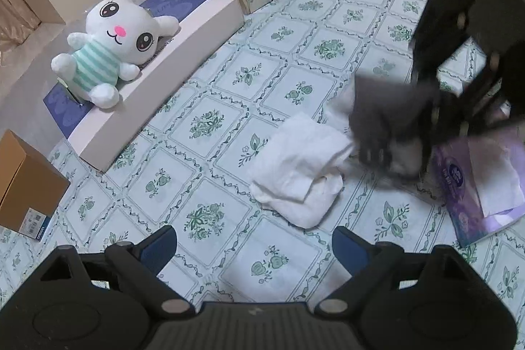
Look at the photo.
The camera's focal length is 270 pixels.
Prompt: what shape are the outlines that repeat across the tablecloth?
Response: they're four-sided, like squares or diamonds in a grid.

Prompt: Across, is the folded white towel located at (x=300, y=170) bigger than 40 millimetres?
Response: yes

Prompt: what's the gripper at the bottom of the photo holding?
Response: nothing, its jaws are empty

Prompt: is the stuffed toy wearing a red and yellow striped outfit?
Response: no, the stripes on the toy are mint green and white.

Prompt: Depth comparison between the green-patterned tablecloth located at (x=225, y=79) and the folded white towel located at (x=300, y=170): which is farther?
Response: the green-patterned tablecloth

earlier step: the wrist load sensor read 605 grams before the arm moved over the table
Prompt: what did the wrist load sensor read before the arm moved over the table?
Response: it read 605 grams.

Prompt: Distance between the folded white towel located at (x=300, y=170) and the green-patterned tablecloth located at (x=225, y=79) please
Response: 209 millimetres

